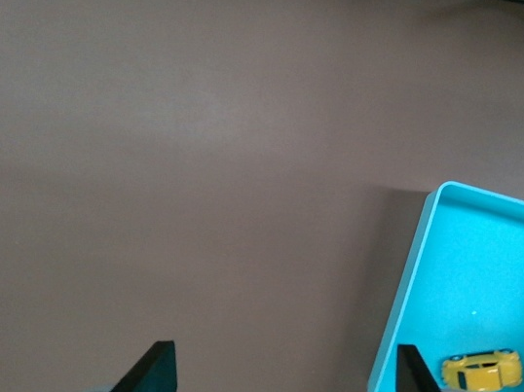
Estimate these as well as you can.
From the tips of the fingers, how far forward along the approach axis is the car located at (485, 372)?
12.4 inches

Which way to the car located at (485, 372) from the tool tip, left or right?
Right

